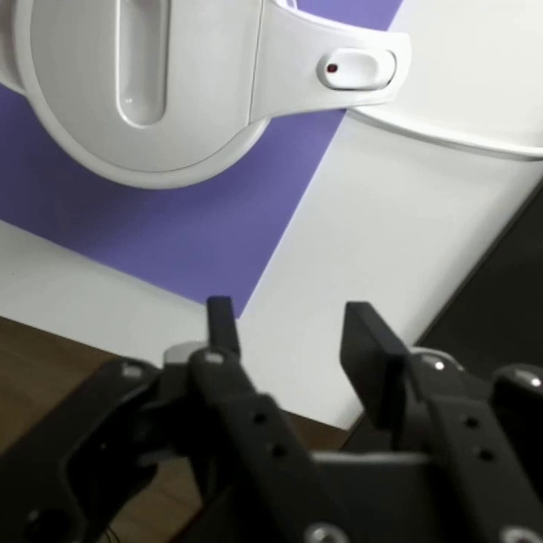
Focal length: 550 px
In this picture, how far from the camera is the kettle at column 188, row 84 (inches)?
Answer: approx. 9.5 in
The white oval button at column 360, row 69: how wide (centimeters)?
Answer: approx. 1.7 cm
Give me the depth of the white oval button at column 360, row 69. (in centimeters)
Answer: approx. 24.2 cm
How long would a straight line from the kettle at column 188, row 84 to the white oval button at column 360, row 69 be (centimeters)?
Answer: approx. 7.6 cm
